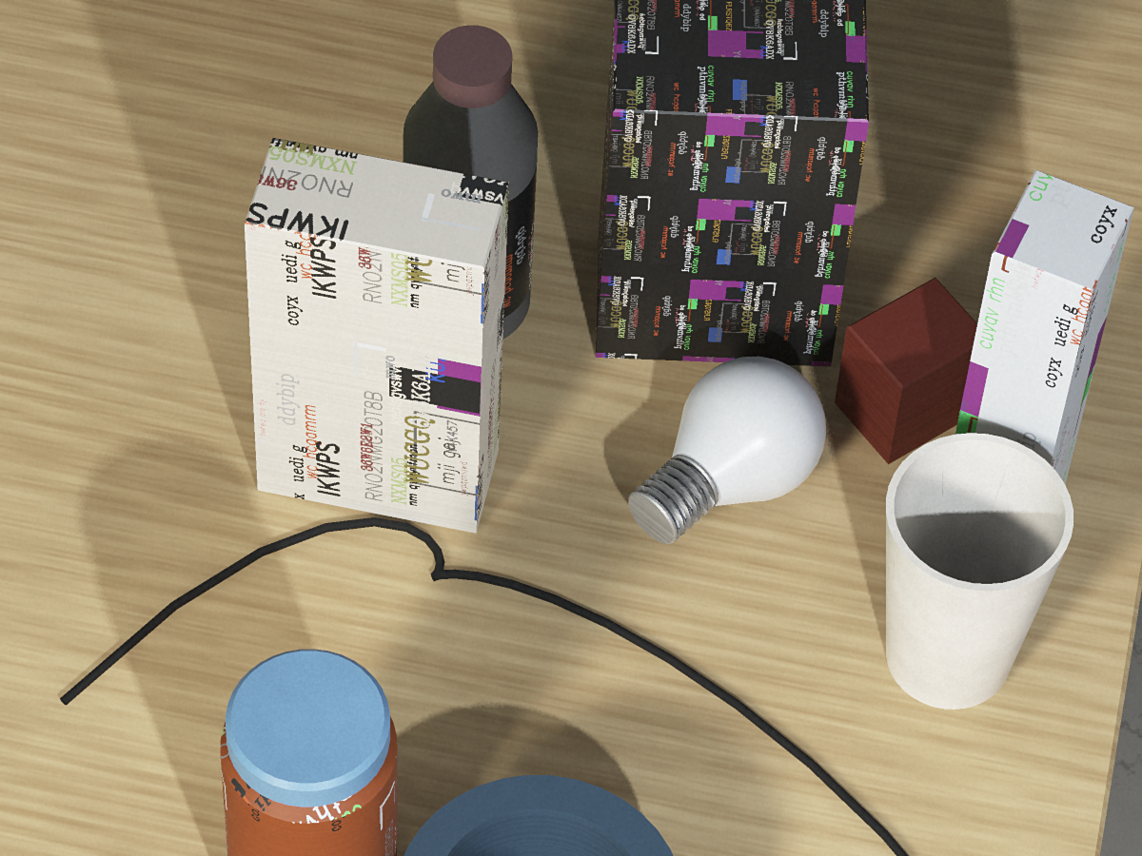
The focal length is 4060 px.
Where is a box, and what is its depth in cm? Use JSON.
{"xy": [376, 332], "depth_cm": 149.7}
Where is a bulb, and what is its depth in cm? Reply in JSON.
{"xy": [734, 445], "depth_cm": 156.7}
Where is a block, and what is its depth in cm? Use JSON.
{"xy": [906, 370], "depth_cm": 158.1}
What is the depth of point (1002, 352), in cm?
148.5
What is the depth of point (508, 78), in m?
1.535
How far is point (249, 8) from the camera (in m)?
1.742
